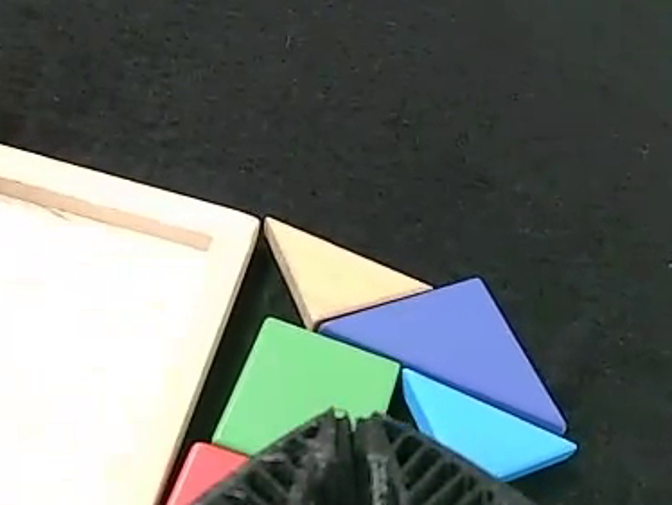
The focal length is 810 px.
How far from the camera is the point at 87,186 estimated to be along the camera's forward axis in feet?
0.701

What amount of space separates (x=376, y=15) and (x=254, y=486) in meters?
0.202

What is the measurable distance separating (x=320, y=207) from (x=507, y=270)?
5.7 centimetres

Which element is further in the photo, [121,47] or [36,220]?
[121,47]

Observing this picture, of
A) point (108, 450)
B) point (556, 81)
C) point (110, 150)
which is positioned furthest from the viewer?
point (556, 81)

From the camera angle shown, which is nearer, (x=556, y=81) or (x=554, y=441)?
(x=554, y=441)

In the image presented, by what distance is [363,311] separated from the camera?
213 millimetres

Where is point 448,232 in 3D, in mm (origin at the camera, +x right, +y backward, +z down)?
(33, -236, -6)

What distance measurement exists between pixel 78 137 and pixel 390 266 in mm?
92

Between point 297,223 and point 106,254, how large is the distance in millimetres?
51

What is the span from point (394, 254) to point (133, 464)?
0.294ft

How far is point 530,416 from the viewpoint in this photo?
7.99 inches

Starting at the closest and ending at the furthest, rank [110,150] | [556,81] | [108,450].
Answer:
1. [108,450]
2. [110,150]
3. [556,81]

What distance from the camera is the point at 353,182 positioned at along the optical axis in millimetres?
240

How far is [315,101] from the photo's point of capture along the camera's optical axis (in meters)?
0.254

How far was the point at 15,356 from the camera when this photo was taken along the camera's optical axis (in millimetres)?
193

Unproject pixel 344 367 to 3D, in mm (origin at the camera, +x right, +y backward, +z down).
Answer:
(2, -199, 28)

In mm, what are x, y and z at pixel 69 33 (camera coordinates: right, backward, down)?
(-78, -253, -64)

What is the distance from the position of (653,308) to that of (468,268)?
57 millimetres

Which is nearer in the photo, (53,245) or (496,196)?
(53,245)

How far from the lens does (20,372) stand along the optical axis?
0.191 metres

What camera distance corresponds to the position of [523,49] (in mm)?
285

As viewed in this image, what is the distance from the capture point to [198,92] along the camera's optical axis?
24.9 centimetres
